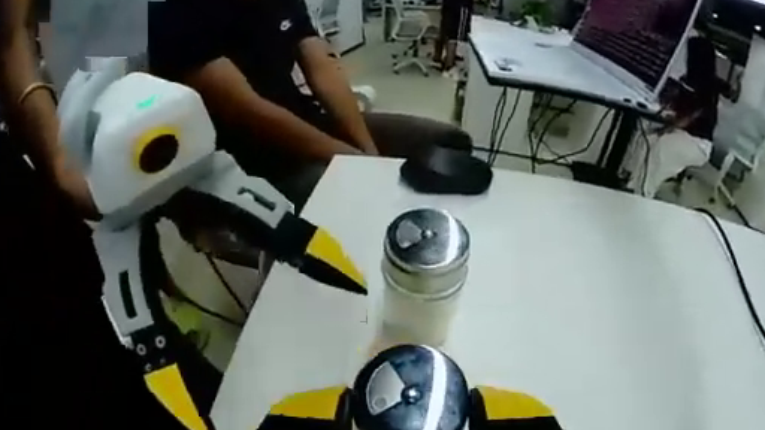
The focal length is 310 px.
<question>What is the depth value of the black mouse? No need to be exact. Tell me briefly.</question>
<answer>Looks like 331 millimetres.</answer>
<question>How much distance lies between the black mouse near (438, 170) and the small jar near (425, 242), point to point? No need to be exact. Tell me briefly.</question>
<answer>Roughly 193 millimetres.</answer>
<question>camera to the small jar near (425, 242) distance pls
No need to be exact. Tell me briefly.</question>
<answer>Close to 158 millimetres.</answer>
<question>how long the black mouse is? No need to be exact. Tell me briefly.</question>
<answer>Looks like 102 millimetres.</answer>
